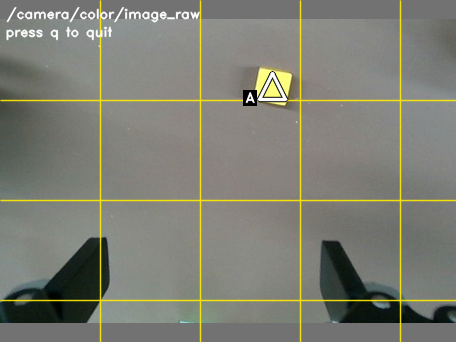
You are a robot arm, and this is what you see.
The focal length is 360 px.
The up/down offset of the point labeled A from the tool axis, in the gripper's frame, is 6 centimeters up.
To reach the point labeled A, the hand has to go right.
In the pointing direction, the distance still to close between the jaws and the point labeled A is 41 centimeters.
